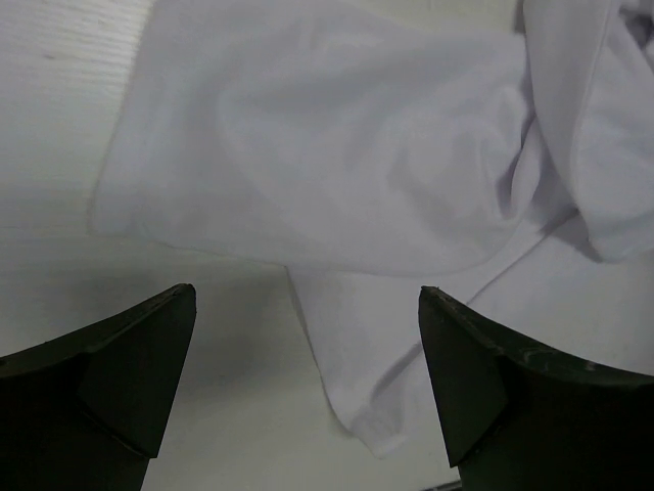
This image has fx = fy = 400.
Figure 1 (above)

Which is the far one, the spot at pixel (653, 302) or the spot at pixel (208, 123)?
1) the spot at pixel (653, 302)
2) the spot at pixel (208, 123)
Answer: 1)
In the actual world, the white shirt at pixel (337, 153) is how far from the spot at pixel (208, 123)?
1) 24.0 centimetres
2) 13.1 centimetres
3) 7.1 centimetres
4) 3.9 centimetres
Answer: 3)
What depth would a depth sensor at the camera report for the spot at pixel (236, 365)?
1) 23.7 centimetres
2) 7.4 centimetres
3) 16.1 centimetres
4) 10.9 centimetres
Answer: 1)
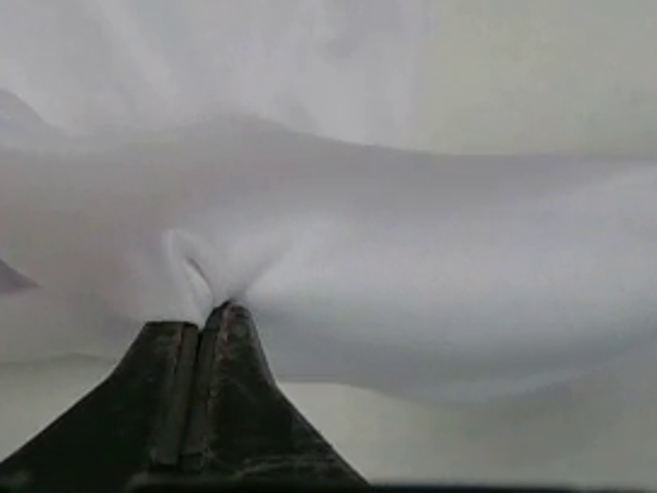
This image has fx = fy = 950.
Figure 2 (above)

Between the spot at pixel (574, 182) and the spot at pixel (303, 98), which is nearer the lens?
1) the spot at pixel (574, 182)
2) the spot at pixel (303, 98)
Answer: 1)
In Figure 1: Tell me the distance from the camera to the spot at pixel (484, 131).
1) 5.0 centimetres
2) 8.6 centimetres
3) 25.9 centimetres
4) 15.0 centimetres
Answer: 3)
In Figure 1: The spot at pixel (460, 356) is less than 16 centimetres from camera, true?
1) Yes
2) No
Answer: 1)
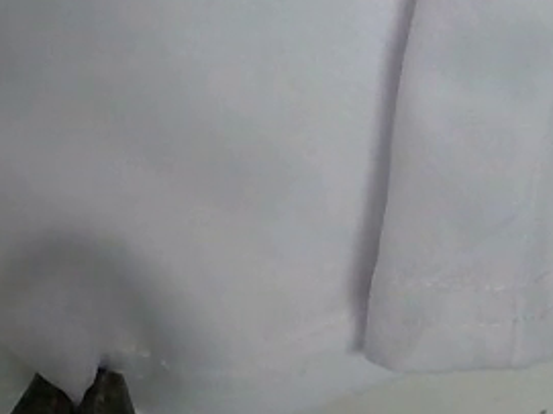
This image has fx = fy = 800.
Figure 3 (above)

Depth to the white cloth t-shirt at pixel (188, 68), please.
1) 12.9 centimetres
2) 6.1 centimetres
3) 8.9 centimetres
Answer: 1)
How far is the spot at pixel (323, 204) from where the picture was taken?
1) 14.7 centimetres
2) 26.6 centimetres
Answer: 1)
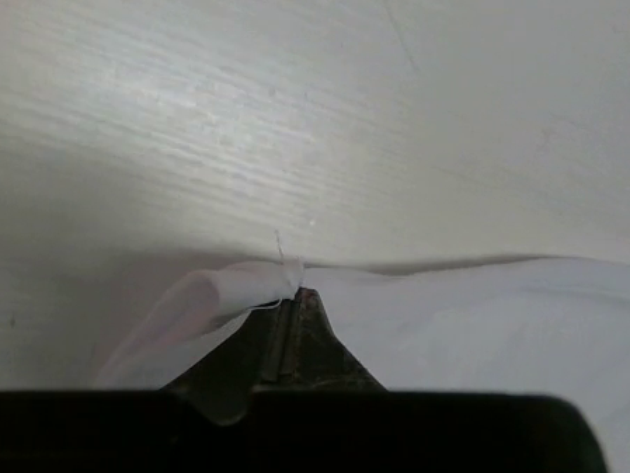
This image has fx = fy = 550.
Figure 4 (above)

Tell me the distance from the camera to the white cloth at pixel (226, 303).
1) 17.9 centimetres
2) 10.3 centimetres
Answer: 1)
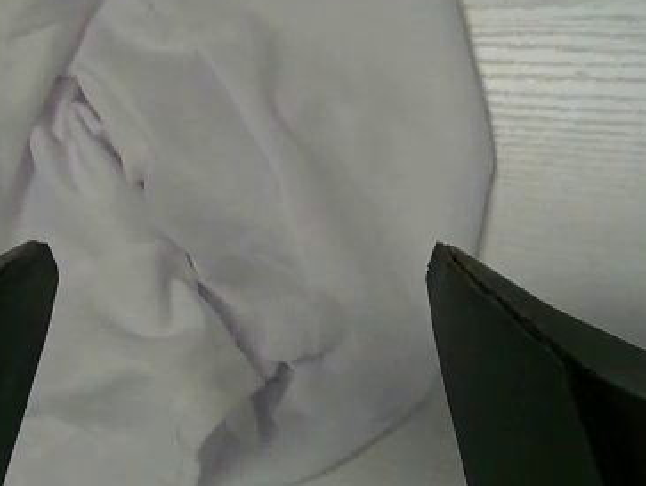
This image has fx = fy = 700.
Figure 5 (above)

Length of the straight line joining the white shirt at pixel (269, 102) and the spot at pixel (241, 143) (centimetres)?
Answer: 2.1 centimetres
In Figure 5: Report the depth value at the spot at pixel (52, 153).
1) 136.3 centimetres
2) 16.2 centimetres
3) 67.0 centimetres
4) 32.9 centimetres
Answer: 4)
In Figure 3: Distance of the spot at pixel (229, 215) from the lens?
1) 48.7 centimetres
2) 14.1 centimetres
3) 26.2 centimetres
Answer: 2)
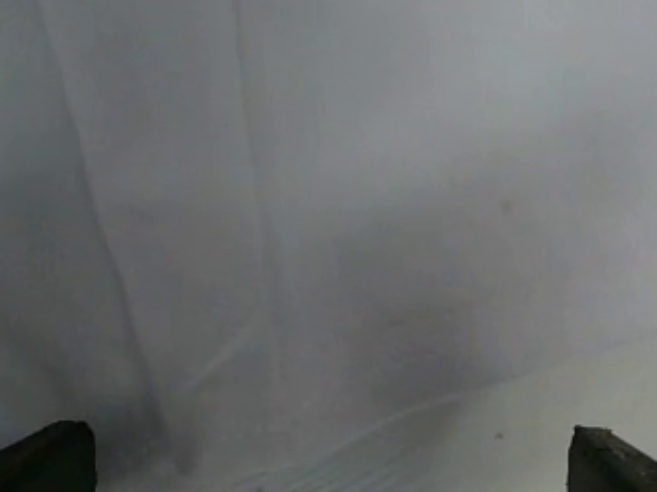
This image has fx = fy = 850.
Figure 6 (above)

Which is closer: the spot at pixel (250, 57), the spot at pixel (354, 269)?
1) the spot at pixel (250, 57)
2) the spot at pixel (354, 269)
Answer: 1)
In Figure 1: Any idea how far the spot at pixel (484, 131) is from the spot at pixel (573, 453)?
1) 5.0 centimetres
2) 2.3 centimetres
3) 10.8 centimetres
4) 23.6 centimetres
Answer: 4)
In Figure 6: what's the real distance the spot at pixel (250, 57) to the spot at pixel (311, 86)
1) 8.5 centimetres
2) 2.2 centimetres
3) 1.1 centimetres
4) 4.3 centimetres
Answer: 3)
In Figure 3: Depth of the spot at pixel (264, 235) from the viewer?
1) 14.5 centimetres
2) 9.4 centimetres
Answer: 1)
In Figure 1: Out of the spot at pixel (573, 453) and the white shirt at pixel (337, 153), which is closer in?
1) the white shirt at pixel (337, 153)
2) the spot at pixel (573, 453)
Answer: 2)
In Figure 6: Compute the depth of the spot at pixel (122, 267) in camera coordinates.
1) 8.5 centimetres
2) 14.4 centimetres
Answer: 2)
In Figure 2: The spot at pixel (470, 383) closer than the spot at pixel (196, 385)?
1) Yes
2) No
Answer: 2)
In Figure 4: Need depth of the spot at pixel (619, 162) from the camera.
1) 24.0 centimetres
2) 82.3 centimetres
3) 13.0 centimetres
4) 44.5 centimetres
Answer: 1)
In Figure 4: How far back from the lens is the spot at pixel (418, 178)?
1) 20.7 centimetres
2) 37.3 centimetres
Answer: 1)
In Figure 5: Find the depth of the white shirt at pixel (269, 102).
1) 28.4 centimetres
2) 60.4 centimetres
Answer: 1)
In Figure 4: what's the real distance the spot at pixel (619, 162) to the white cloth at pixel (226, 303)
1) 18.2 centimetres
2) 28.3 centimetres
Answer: 1)
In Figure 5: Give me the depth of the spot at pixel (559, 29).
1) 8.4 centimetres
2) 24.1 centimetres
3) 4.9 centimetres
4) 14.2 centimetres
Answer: 2)
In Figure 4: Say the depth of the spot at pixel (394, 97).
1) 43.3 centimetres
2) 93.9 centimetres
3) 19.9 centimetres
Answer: 3)
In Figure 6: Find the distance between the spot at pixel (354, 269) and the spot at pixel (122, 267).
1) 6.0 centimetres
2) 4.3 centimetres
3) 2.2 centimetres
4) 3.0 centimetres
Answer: 2)
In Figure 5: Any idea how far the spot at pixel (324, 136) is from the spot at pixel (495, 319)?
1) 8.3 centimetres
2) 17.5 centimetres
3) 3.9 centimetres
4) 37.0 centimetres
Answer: 2)
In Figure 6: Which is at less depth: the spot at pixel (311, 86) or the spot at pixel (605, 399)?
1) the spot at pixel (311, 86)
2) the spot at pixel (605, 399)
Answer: 1)
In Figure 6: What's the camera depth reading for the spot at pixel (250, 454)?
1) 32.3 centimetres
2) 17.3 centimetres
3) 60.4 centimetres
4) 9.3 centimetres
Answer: 2)
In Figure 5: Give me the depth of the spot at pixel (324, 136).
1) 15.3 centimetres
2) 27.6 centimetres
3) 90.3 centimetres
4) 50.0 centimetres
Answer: 2)
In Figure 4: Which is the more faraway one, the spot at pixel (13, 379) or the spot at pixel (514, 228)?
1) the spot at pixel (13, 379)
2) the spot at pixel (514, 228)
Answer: 2)
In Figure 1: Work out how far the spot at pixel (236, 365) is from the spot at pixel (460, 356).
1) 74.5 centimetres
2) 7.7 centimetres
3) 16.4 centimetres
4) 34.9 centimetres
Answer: 3)
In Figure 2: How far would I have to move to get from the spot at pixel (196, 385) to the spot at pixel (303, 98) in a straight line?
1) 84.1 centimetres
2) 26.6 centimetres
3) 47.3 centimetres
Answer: 2)
